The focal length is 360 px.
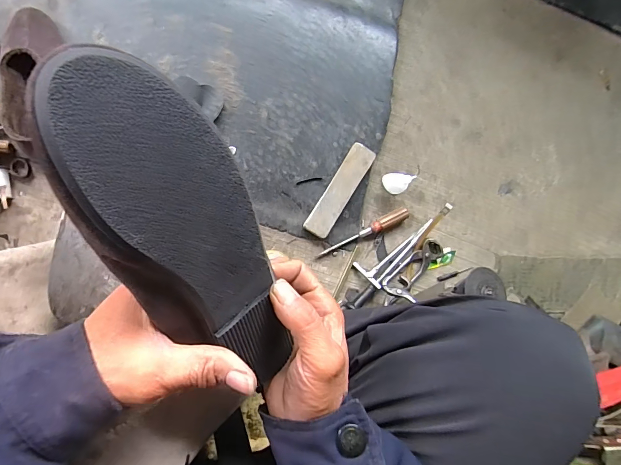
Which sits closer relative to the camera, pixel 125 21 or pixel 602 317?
pixel 125 21

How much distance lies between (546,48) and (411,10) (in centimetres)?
28.3

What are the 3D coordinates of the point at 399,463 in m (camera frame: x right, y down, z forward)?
(0.061, 0.162, 0.262)

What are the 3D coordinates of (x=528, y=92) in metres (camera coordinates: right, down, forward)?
(0.428, -0.281, 0.738)

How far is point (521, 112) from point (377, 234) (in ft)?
1.233

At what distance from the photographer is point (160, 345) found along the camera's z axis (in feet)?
0.674

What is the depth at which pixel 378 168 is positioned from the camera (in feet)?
2.273

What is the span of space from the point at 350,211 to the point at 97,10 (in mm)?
550

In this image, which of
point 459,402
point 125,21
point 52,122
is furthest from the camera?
point 125,21

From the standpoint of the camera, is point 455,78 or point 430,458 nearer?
point 430,458

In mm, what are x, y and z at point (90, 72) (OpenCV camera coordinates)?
(-92, -67, 140)

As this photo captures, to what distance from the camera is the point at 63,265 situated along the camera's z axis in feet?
0.829

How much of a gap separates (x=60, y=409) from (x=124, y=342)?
0.047 metres

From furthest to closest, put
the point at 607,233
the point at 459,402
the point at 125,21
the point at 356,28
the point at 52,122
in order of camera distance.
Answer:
the point at 607,233 → the point at 356,28 → the point at 125,21 → the point at 459,402 → the point at 52,122

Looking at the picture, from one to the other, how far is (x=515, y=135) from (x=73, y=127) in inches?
31.00

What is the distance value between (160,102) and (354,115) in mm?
550

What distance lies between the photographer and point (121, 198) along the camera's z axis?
158mm

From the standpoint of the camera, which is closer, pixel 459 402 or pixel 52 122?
pixel 52 122

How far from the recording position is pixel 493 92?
0.723m

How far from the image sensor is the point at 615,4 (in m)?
0.723

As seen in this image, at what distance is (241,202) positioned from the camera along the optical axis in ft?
0.694

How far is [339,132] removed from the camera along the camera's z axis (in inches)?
26.12

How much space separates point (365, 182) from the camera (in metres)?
0.679
